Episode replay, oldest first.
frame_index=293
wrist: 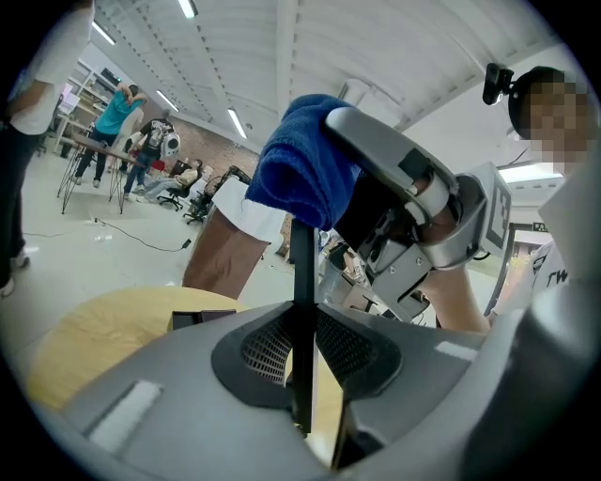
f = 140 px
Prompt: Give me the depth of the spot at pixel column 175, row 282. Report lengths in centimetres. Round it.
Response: 111

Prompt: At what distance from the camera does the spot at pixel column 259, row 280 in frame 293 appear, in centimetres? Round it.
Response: 230

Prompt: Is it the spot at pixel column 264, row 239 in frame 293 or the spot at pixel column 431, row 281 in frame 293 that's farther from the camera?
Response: spot at pixel column 264, row 239 in frame 293

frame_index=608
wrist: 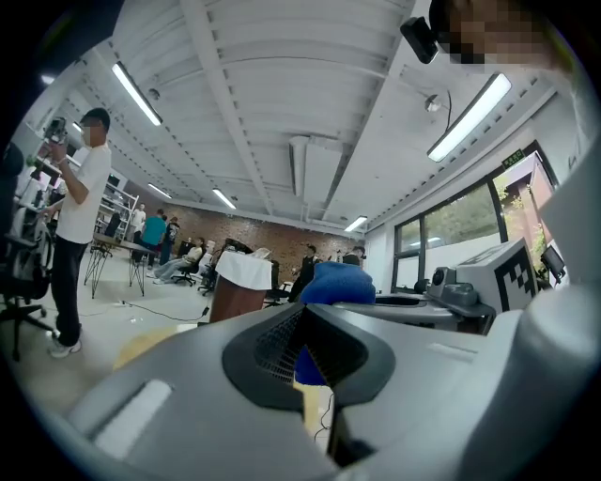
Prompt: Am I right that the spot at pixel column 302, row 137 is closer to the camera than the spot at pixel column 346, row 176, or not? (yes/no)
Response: yes

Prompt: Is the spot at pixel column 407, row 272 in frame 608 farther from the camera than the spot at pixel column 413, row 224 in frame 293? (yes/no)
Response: yes

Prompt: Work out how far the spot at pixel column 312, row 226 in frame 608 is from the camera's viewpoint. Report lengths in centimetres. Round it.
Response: 477

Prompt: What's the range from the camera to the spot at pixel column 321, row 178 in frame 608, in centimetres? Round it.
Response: 234

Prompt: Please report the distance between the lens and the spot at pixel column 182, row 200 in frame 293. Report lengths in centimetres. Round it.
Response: 288

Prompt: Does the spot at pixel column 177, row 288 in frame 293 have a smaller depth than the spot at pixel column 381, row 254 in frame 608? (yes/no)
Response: yes

